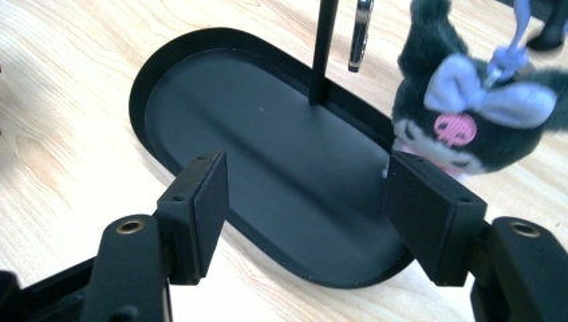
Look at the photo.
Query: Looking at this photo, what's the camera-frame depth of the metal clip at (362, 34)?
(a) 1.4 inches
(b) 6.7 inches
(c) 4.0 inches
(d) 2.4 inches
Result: (b)
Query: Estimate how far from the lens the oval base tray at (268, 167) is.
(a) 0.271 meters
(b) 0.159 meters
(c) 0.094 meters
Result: (a)
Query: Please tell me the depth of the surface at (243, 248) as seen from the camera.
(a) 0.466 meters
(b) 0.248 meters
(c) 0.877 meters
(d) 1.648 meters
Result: (b)
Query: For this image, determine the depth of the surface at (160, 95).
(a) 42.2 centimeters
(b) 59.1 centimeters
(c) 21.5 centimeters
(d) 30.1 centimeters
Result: (d)
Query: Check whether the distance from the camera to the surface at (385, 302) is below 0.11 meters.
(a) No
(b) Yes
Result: (a)
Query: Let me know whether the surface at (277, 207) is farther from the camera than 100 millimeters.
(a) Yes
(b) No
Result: (a)
